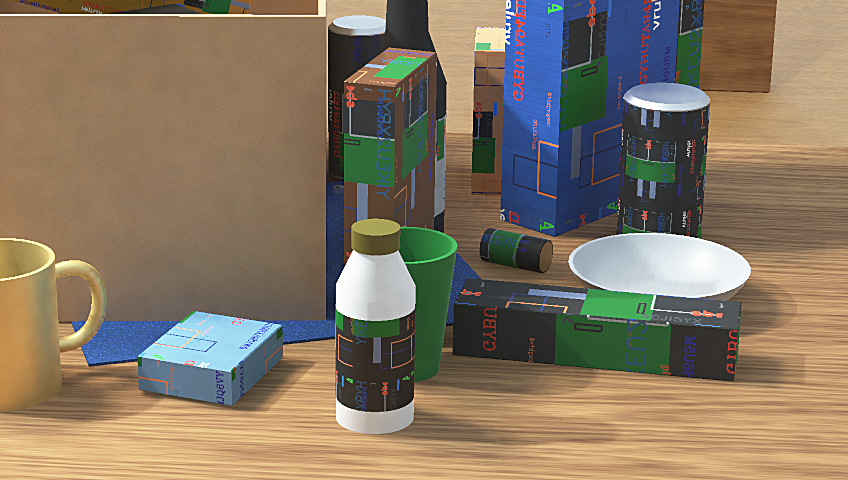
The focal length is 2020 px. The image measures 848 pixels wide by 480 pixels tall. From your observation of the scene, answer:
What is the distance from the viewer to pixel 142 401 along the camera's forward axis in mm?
1305

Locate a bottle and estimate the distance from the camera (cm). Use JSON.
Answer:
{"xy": [375, 333], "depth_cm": 124.2}

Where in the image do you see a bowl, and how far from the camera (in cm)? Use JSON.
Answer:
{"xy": [660, 266], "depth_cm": 151.6}

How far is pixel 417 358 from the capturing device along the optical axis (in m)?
1.331

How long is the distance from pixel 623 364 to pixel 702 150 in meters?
0.254

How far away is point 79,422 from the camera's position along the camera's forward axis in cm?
127.5

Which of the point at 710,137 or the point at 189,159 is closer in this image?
the point at 189,159

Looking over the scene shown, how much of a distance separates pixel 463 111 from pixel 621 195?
2618 millimetres

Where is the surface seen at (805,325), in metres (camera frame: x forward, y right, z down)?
(1.439, 0.271, 0.061)

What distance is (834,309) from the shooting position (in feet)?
4.816

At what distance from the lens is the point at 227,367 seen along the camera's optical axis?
50.84 inches

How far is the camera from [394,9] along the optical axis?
4.825ft

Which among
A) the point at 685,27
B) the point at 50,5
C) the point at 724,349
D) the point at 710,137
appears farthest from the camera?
the point at 710,137

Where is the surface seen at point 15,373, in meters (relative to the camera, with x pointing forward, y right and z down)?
(1.282, -0.259, 0.085)

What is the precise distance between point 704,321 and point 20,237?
1.547 feet

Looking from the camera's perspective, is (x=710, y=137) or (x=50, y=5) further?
(x=710, y=137)

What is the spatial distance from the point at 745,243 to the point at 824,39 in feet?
10.748

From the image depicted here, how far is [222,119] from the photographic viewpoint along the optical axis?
1.375 metres

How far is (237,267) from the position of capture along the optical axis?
4.637 feet
